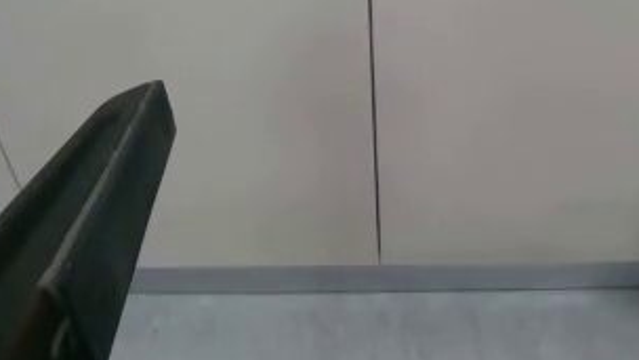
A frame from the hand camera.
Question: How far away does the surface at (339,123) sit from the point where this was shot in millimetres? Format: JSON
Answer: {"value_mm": 718}

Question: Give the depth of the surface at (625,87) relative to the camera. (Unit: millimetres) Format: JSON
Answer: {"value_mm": 663}

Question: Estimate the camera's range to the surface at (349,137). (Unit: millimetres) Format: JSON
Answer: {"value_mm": 731}

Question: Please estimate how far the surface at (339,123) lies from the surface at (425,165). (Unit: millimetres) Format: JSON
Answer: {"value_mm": 110}

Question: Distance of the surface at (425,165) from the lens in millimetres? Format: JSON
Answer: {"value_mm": 751}

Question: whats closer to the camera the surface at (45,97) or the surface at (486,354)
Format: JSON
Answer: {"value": "surface at (45,97)"}

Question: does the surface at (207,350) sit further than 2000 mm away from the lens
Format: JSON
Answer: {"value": false}

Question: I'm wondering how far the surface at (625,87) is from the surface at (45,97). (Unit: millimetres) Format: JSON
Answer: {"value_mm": 589}

